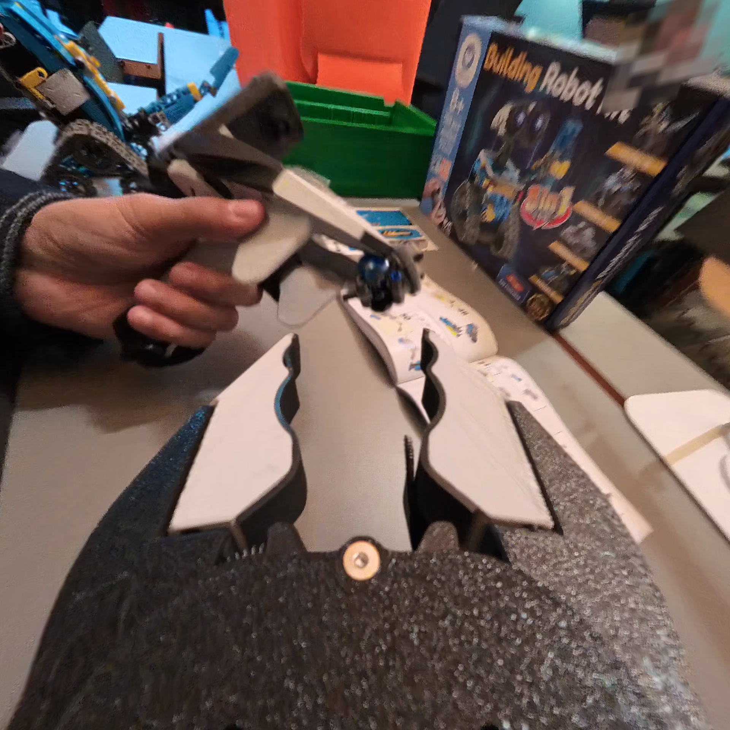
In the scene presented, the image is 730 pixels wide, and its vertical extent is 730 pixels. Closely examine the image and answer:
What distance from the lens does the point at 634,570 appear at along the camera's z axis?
0.176 ft

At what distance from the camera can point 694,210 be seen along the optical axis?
160.6 centimetres

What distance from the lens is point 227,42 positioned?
3.971ft

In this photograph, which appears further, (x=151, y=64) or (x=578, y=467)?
(x=151, y=64)

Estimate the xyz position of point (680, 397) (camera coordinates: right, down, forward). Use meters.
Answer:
(0.348, 0.036, 0.338)

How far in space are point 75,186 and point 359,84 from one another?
51.9 centimetres

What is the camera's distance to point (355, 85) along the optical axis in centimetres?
58.0

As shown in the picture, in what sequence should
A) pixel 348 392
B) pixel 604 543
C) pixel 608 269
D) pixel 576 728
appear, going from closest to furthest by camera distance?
pixel 576 728, pixel 604 543, pixel 348 392, pixel 608 269

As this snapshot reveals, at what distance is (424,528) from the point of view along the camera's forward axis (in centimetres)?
20.4

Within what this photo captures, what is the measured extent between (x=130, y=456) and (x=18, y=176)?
171 mm

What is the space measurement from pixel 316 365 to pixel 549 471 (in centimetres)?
22.4

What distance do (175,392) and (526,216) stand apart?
0.406m

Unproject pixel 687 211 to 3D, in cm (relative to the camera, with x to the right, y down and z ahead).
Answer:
(171.1, -81.2, 162.5)

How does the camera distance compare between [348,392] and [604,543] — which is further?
[348,392]

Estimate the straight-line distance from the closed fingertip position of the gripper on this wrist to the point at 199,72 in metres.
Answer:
1.164

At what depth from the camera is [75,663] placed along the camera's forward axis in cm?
4.4

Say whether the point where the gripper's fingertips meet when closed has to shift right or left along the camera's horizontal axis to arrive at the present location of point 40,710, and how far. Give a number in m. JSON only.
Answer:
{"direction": "left", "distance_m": 0.042}

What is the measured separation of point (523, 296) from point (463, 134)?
0.235 m

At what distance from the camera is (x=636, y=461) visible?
0.276 m

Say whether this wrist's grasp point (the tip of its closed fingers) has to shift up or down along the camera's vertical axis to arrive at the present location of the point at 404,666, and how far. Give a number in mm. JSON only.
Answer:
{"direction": "down", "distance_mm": 55}

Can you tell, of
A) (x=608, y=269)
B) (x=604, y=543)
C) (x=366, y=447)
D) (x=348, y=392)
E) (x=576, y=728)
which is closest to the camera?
(x=576, y=728)

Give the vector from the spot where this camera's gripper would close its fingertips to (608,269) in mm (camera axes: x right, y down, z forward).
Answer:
(253, -83, 165)

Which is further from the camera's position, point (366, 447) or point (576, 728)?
point (366, 447)

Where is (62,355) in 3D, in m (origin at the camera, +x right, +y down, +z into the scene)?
(-0.229, -0.007, 0.232)

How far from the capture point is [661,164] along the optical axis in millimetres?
240

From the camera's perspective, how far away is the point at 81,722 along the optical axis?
37 mm

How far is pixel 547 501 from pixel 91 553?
8.9cm
